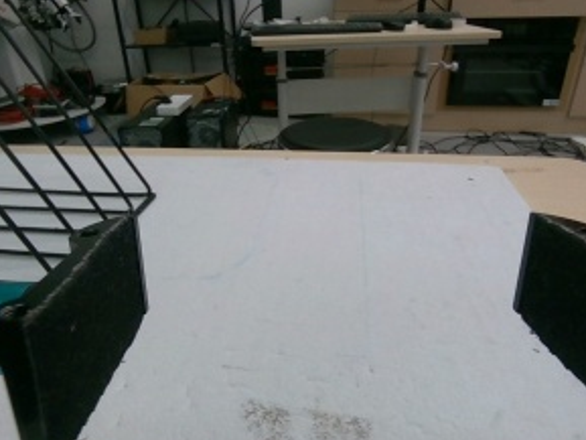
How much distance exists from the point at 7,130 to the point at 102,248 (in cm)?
293.8

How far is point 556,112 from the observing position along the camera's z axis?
241.5cm

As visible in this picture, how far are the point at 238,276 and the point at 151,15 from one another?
3354 millimetres

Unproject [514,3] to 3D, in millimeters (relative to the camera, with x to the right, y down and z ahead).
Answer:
(1082, -1063, 2159)

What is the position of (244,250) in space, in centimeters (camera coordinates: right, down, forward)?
(-3.2, 2.0, 28.7)

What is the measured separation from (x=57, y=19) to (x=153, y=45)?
22.60 inches

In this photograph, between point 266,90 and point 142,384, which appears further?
point 266,90

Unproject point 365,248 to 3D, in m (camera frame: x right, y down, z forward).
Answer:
(0.047, 0.018, 0.286)

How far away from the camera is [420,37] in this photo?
1384 millimetres

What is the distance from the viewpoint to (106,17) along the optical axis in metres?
3.00

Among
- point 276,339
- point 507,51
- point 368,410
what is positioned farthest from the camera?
point 507,51

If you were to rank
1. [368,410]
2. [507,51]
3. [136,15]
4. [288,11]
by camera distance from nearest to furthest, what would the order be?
[368,410] → [507,51] → [288,11] → [136,15]

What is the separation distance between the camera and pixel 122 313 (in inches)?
3.49

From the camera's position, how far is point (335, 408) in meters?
0.18

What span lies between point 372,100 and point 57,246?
177.2cm

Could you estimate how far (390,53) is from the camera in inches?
92.52

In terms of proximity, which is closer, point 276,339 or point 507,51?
point 276,339

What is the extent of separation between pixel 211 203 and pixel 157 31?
2.94 m

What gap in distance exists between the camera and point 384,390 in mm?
187

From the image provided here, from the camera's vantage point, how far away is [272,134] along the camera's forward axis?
8.439ft

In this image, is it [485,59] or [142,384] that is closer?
[142,384]

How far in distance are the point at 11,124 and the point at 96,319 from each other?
2.92 metres

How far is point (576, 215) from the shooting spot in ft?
1.17
